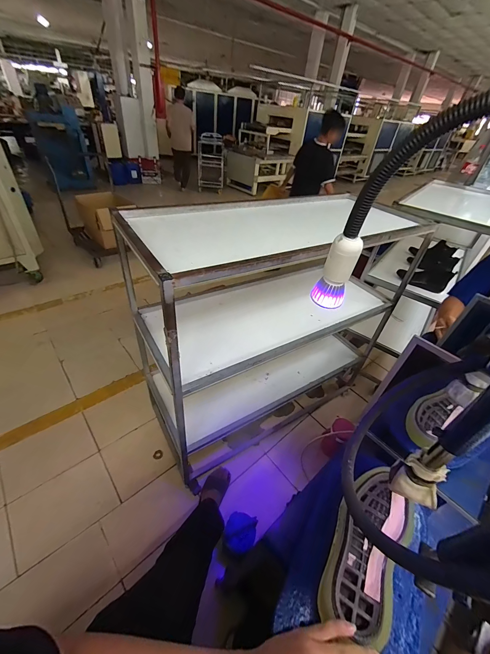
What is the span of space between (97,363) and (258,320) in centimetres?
138.8

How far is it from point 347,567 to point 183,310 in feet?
3.118

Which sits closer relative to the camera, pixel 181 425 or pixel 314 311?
pixel 181 425

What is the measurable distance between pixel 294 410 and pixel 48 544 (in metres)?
1.331

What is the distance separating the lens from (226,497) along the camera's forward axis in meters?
1.324

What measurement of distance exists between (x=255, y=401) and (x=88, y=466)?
0.903 meters

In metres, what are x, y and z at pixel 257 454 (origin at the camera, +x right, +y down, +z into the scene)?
(0.066, 0.700, 1.465)

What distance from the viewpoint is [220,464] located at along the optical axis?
135.6 centimetres

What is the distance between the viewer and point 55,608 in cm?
95.1

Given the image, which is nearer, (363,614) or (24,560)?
(363,614)

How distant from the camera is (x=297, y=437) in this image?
5.350 feet

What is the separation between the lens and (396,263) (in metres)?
1.950

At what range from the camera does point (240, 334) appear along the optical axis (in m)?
1.082

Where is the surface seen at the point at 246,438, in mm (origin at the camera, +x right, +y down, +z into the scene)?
(8, 634, 1514)

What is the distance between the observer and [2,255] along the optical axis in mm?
2085

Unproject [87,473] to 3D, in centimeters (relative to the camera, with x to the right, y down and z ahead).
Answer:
(-78.7, 73.0, 132.5)

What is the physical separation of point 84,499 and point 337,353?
1.486 metres

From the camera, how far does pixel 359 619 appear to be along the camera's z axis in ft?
1.269

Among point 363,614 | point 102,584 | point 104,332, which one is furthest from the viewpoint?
point 104,332

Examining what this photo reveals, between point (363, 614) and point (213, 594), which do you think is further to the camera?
point (213, 594)

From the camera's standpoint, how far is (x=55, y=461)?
4.348 ft

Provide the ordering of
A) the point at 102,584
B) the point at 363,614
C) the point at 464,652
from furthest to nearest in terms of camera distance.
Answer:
the point at 102,584 > the point at 464,652 > the point at 363,614

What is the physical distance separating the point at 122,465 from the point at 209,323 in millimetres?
917
